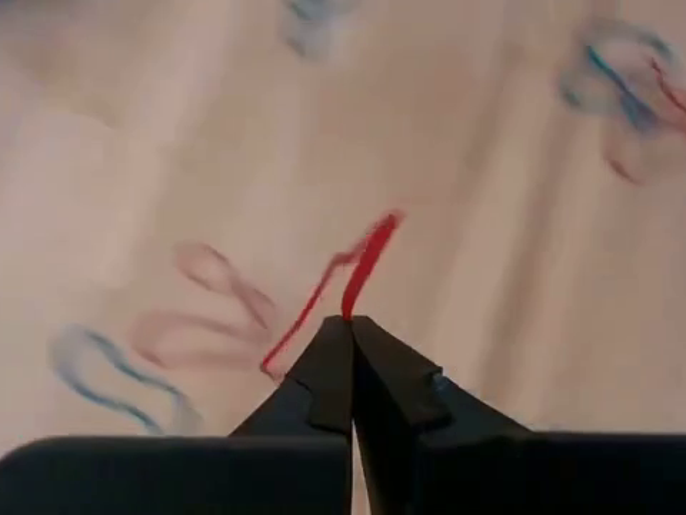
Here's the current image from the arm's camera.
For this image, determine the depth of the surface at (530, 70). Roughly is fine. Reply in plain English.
339 mm or so.

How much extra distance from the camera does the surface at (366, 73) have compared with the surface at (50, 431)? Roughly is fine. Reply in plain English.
I'd say 63 mm.

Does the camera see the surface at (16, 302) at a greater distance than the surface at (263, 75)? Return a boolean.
False

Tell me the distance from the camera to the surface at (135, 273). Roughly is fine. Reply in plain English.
277 mm or so.

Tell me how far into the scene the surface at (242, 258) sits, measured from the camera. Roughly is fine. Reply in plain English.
Somewhere near 289 mm.

